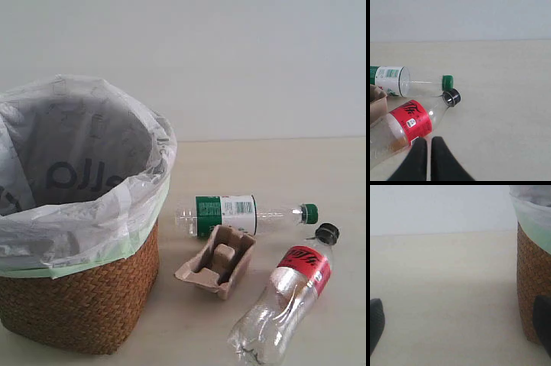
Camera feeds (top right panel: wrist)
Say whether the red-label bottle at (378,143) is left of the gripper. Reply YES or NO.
YES

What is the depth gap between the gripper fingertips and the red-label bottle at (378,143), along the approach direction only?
0.162 m

